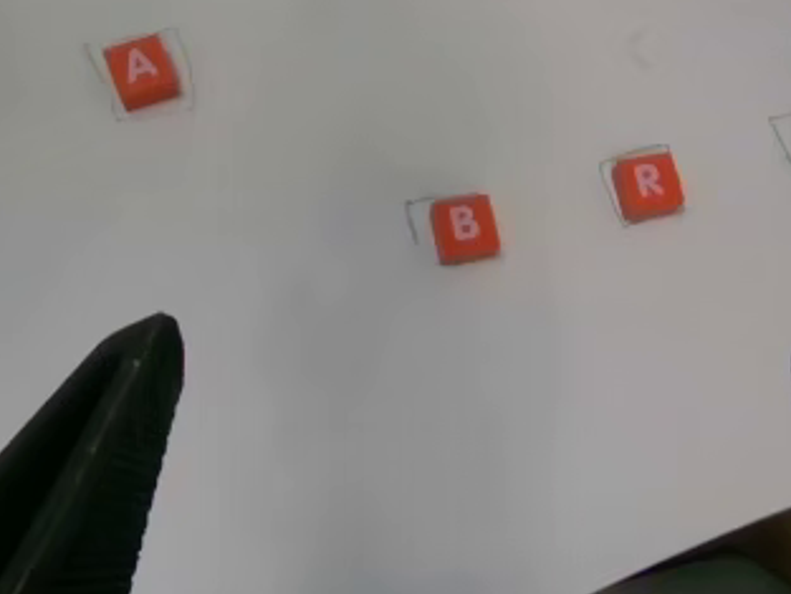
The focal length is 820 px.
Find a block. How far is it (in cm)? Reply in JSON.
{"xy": [461, 213], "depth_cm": 41.4}
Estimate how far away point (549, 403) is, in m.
0.412
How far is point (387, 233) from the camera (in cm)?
42.4
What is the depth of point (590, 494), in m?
0.404
